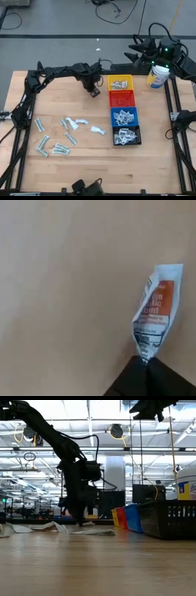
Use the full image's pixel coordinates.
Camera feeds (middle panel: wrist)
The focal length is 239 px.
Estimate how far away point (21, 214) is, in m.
0.088
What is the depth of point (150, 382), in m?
0.086
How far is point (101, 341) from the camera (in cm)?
10.1
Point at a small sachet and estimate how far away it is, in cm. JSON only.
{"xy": [157, 303], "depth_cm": 9.8}
